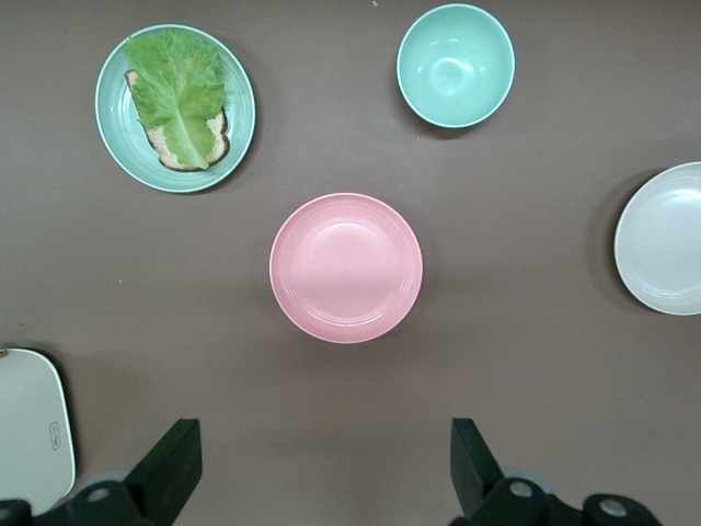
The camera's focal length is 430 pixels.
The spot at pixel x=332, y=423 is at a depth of 60.9 cm.
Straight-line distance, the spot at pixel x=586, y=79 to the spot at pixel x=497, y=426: 47.9 cm.
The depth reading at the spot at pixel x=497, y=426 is 60.4 cm.
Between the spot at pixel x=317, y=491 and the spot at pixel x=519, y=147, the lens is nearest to the spot at pixel x=519, y=147.
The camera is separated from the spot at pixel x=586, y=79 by 53.0 cm.
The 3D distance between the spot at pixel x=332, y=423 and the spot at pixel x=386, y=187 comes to 34.1 cm.
